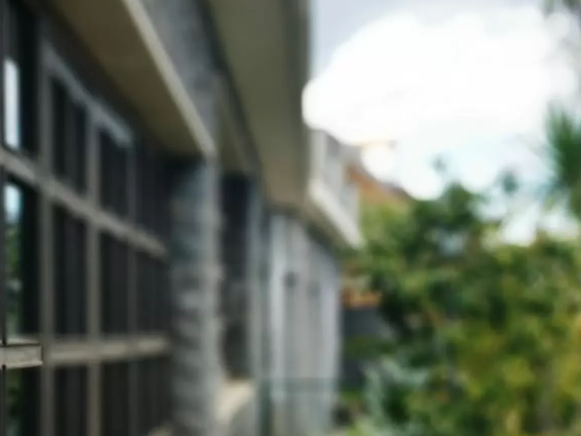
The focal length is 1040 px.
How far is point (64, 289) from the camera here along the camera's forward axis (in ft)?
9.83

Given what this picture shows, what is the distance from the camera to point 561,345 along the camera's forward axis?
696 centimetres

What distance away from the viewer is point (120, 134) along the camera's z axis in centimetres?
380

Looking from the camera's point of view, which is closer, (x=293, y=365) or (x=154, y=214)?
(x=154, y=214)

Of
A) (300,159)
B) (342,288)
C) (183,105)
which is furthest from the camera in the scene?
(342,288)

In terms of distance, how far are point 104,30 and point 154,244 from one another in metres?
1.69

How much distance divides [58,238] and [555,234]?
4.90 metres

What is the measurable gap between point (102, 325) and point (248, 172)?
183 inches

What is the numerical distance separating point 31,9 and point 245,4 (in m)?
2.78

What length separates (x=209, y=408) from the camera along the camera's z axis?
16.2 feet

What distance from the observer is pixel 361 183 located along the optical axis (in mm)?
22140

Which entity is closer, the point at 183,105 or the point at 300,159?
the point at 183,105

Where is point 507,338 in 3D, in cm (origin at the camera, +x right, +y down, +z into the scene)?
(135, 76, 680)

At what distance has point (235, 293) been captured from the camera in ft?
27.4

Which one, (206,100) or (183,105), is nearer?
(183,105)

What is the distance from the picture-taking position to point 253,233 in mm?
8320

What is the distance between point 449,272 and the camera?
6.88m

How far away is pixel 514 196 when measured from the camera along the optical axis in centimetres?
703

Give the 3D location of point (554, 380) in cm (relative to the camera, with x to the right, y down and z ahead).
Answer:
(167, 105, 696)

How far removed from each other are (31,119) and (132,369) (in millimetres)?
1576

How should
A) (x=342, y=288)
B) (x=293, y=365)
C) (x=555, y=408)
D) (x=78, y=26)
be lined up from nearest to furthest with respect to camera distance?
(x=78, y=26)
(x=555, y=408)
(x=293, y=365)
(x=342, y=288)

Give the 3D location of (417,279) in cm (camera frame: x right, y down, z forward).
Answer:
(79, 40, 683)

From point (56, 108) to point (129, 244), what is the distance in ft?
3.44
